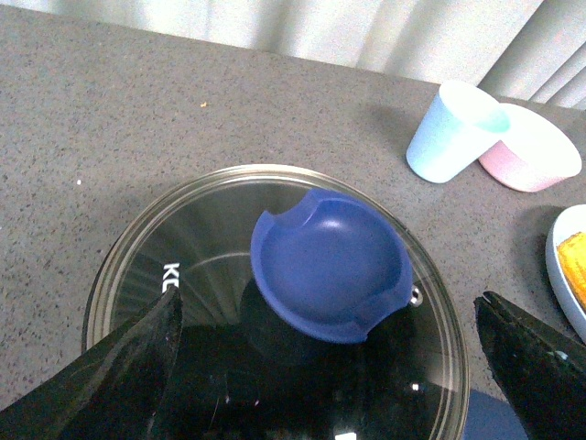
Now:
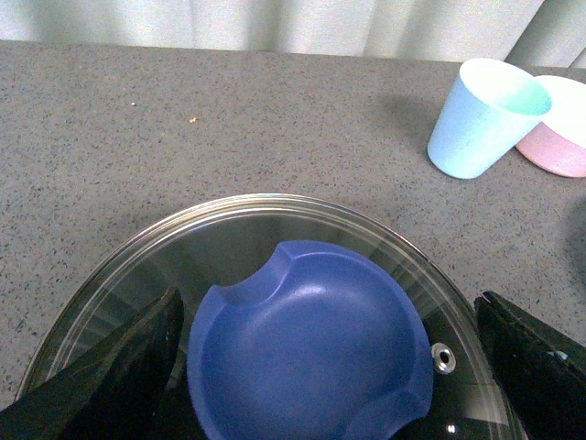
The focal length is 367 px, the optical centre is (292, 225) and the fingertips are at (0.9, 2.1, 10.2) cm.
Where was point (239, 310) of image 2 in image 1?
[283, 230]
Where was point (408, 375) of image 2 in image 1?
[394, 284]
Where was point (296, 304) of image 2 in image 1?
[318, 232]
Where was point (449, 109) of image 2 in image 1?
[427, 121]
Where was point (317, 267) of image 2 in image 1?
[333, 208]
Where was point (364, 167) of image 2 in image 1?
[352, 163]
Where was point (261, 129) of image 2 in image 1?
[264, 120]
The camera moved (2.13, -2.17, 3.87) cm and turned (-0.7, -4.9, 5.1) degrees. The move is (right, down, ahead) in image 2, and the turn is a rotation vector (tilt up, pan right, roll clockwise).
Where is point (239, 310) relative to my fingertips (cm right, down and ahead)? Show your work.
In image 1: (283, 230)
Lens distortion: small
With the camera's turn undone = (283, 230) rotated by (0.7, 4.9, -5.1) degrees = (315, 225)
Parallax in y = 225 - 310 = -85 px
Pixels from centre = 225 - 225 = 0 px
Depth = (focal length * move down - pixels from centre * move ahead) / parallax = (367 * (-2.17) - 0 * 3.87) / (-85) = (-796.39 - 0) / (-85) = -796.39 / (-85) = 9.4 cm
Right of the camera = (x - centre x) * depth / focal length = (239 - 292) * 9.4 / 367 = -1.4 cm
Down from the camera = (y - centre y) * depth / focal length = (310 - 225) * 9.4 / 367 = 2.2 cm
Offset = (right, down, depth) - fingertips = (-1.4, 2.2, 9.4) - (0.9, 2.1, 10.2) = (-2.3, 0.1, -0.8) cm
Between the fingers? maybe
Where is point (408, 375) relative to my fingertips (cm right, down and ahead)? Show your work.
In image 1: (394, 284)
Lens distortion: small
With the camera's turn undone = (394, 284) rotated by (0.7, 4.9, -5.1) degrees = (433, 270)
Parallax in y = 270 - 375 = -105 px
Pixels from centre = 270 - 225 = 45 px
Depth = (focal length * move down - pixels from centre * move ahead) / parallax = (367 * (-2.17) - 45 * 3.87) / (-105) = (-796.39 - 174.15) / (-105) = -970.54 / (-105) = 9.2 cm
Right of the camera = (x - centre x) * depth / focal length = (408 - 292) * 9.2 / 367 = 2.9 cm
Down from the camera = (y - centre y) * depth / focal length = (375 - 225) * 9.2 / 367 = 3.8 cm
Offset = (right, down, depth) - fingertips = (2.9, 3.8, 9.2) - (0.9, 2.1, 10.2) = (2.0, 1.7, -1.0) cm
Between the fingers? maybe
